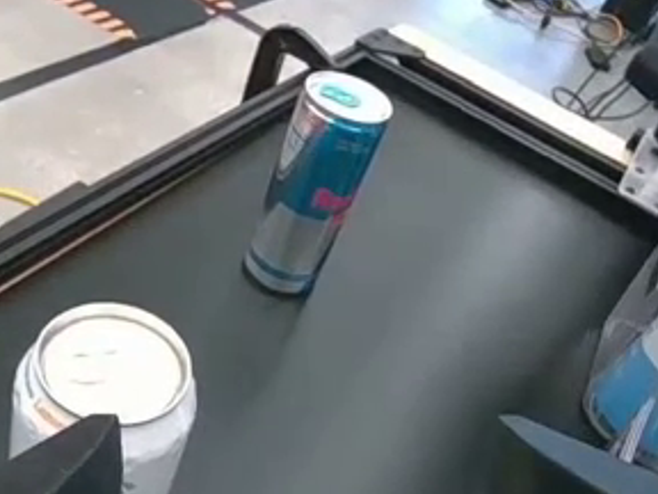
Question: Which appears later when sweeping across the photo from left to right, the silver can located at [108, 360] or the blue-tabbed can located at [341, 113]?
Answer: the blue-tabbed can

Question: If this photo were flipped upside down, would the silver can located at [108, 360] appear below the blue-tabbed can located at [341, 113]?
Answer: no

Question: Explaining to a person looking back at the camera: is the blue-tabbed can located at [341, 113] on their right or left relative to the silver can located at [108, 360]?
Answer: left

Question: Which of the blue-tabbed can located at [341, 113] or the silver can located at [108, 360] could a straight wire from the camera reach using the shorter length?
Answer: the silver can

